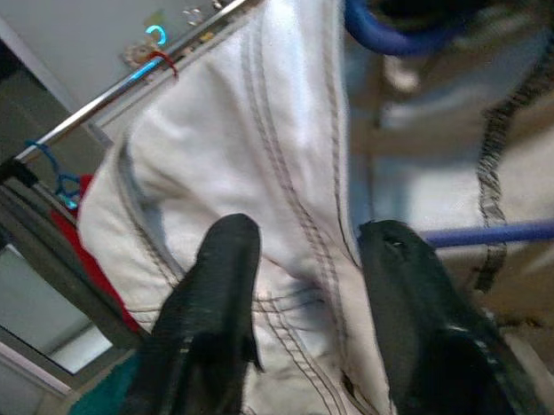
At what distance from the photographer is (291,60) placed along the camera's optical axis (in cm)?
9.5

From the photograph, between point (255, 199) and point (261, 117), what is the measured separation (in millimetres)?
30

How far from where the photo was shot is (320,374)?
0.151m

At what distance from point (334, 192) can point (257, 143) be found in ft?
0.104

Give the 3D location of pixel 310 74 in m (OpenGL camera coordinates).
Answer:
(0.009, 0.034, -0.093)

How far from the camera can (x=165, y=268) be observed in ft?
0.494

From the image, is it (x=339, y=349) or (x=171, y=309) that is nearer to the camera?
(x=171, y=309)

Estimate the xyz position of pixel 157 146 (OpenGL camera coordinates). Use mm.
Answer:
(-43, 22, -130)

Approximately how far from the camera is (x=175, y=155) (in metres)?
0.132

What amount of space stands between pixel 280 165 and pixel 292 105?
21 mm

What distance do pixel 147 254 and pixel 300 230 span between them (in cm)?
6.8

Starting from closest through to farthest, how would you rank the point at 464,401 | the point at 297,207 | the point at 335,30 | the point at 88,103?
the point at 464,401 → the point at 335,30 → the point at 297,207 → the point at 88,103

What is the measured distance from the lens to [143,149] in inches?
5.11

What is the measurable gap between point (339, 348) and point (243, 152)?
0.084 meters

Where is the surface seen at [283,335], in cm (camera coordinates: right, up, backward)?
(0.3, -5.3, -14.9)

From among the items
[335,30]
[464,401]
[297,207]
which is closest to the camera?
[464,401]

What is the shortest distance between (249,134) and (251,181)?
1.8cm

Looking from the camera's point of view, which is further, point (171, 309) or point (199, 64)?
point (199, 64)

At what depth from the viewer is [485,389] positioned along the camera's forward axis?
5.8cm

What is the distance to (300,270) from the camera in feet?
0.439

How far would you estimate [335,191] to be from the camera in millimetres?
101

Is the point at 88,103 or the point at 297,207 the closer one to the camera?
the point at 297,207

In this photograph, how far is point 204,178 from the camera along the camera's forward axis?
0.132 m
